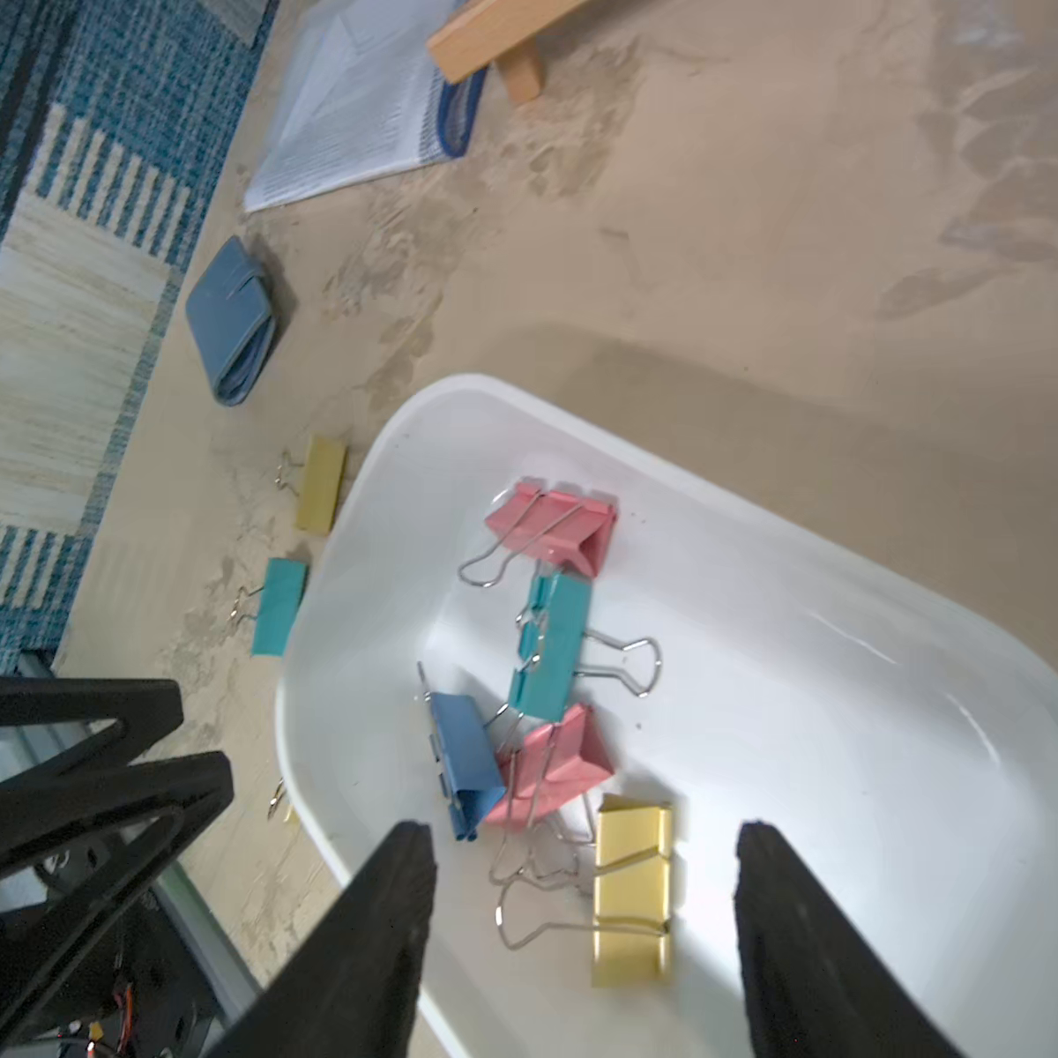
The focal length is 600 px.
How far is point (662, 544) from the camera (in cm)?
23.2
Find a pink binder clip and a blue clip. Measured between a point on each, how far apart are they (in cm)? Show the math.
Pink binder clip: at (566, 758), depth ≈ 21.8 cm
Blue clip: at (472, 784), depth ≈ 22.4 cm
Difference across the image ≈ 3.8 cm
Depth difference = 22.4 - 21.8 = 0.6 cm
Total distance = sqrt(difference across the image^2 + depth difference^2) = sqrt(3.8^2 + 0.6^2) = 3.8 cm
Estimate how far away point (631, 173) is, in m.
0.275
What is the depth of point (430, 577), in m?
0.270
